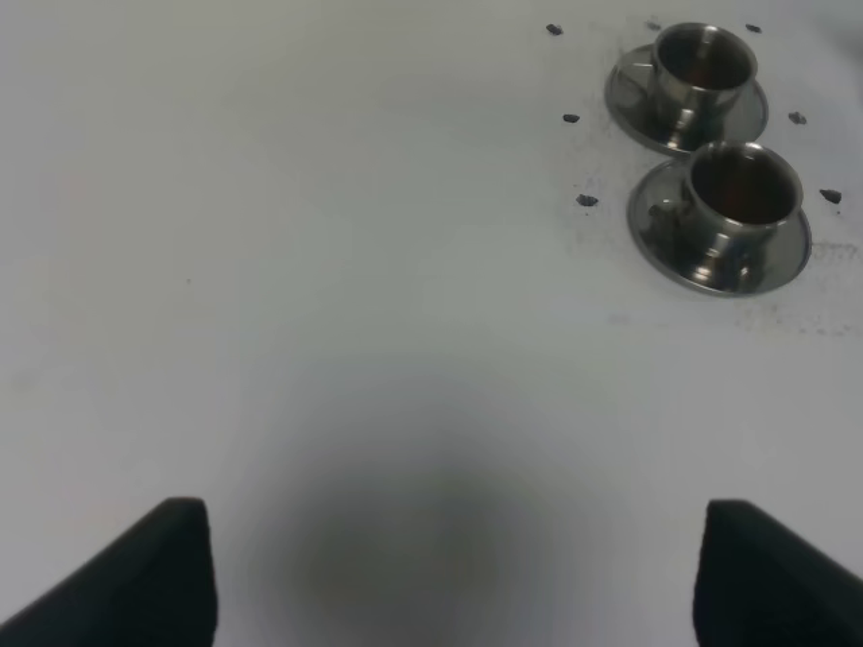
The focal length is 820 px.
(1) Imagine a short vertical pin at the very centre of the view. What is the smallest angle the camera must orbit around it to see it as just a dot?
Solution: 33 deg
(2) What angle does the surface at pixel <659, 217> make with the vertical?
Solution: 47 deg
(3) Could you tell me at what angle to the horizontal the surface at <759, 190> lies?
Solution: 36 deg
